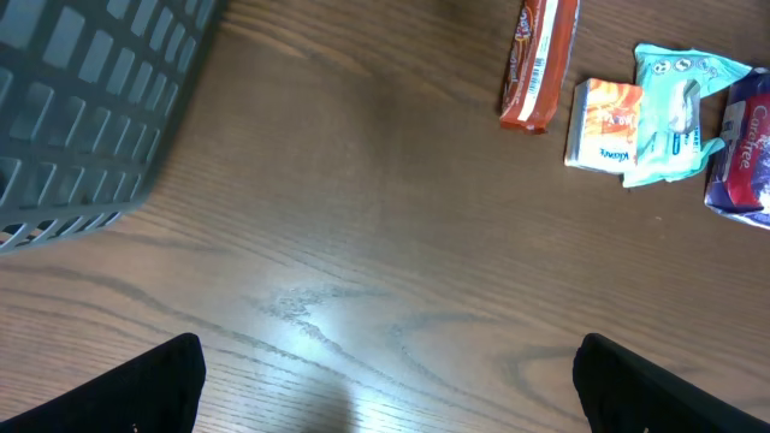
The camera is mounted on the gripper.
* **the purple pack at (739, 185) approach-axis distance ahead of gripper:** 234 millimeters
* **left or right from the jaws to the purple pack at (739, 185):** right
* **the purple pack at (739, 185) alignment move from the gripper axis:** right: 296 millimeters; down: 47 millimeters
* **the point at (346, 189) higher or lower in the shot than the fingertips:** higher
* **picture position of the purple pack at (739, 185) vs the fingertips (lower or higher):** higher
